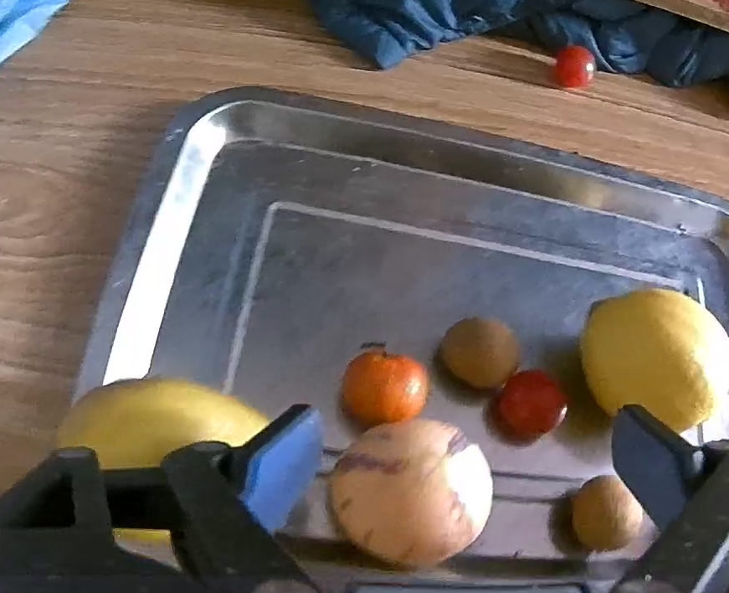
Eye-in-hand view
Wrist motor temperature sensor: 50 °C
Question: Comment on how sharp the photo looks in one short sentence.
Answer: The photo is a little soft, with fine details slightly blurred.

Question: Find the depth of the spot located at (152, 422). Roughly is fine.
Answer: 17cm

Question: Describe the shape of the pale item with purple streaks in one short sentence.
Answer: It is round, almost like a ball.

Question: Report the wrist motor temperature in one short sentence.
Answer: The wrist motor temperature is 50 °C.

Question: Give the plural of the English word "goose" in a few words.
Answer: The plural is "geese".

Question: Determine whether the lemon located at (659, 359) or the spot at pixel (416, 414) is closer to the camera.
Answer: the lemon located at (659, 359)

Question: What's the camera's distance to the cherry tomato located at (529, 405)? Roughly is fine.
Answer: 22cm

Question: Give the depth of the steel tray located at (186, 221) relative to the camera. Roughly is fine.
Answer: 25cm

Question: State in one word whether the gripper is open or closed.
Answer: Open

